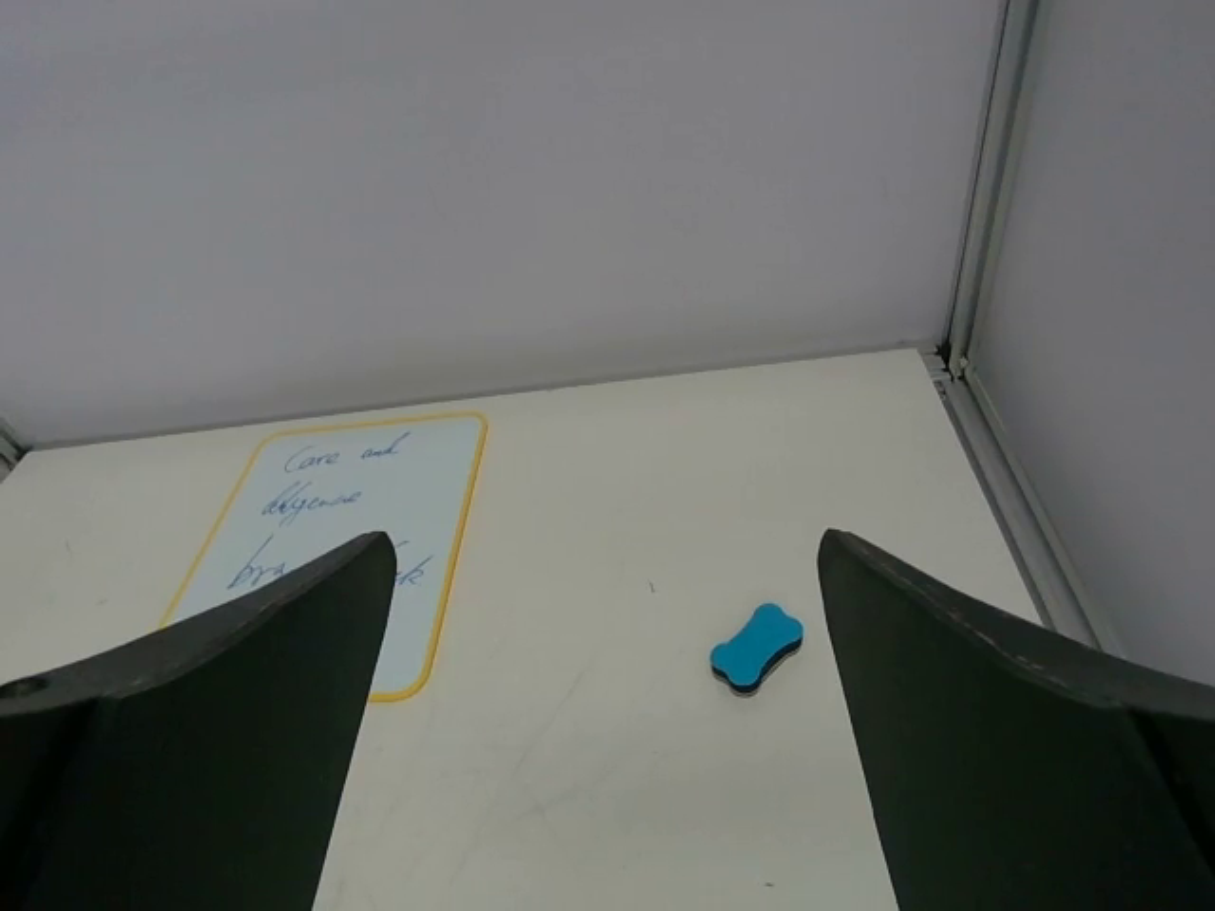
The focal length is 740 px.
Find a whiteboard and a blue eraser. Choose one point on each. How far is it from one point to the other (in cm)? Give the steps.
Whiteboard: pixel (314, 488), depth ≈ 80.2 cm
Blue eraser: pixel (769, 636), depth ≈ 55.3 cm
Gap in the image plane ≈ 45.1 cm
Depth gap = 80.2 - 55.3 = 24.9 cm
Straight-line distance = √(gap in the image plane² + depth gap²) = √(45.1² + 24.9²) = 51.5 cm
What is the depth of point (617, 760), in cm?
52.2
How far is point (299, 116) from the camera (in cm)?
68.1
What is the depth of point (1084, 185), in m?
0.54
